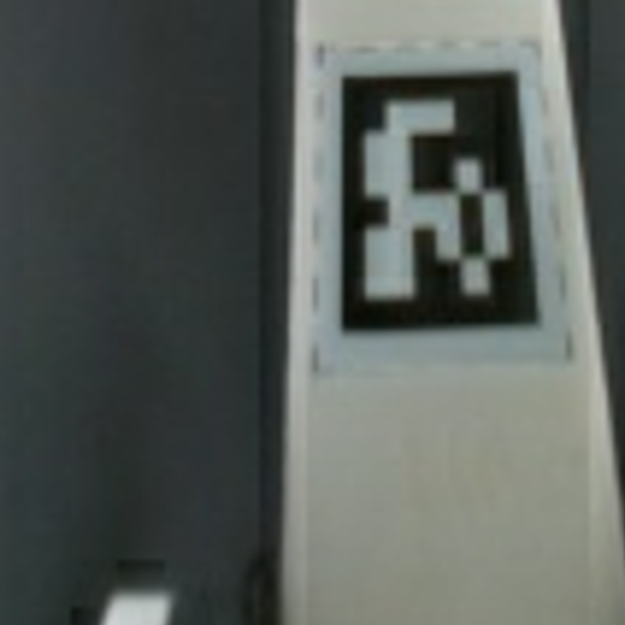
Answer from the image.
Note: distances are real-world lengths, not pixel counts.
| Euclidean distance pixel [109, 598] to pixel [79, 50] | 17.1 cm. |
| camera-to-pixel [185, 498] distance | 39.3 cm. |
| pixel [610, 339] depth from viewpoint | 37.1 cm. |
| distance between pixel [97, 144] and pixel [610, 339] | 20.4 cm. |
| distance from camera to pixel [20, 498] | 38.2 cm. |
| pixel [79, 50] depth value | 29.0 cm. |
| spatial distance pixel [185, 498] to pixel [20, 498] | 6.2 cm. |
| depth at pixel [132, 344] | 34.9 cm. |
